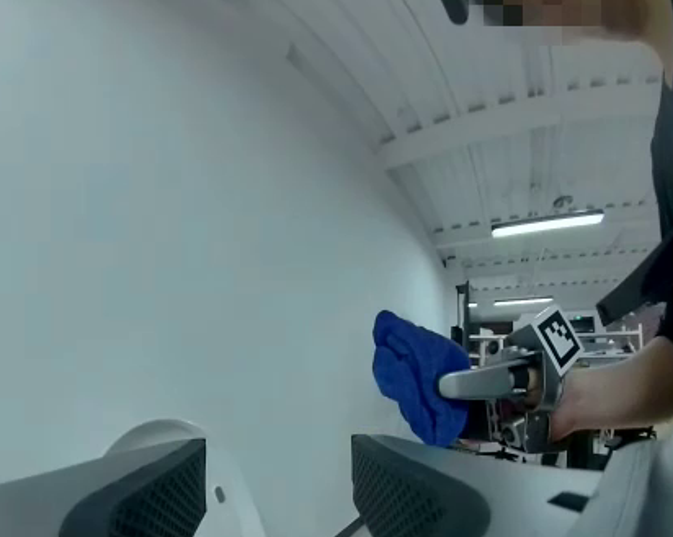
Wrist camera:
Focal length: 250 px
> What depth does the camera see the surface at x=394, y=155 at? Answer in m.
1.968 m
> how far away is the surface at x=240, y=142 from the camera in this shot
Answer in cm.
78.1 cm
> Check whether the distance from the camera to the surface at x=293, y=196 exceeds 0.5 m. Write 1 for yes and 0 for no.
1
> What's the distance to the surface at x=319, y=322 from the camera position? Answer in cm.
86.0 cm
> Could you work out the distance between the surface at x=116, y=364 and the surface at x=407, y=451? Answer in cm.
50.2 cm
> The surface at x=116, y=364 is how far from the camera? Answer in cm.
31.5 cm
